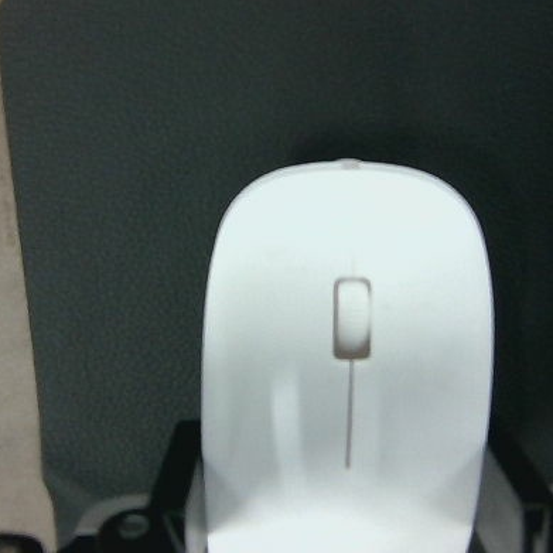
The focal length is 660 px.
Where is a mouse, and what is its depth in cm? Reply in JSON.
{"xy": [348, 340], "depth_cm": 13.2}
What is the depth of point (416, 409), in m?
0.134
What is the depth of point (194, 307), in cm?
15.5
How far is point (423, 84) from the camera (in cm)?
14.4
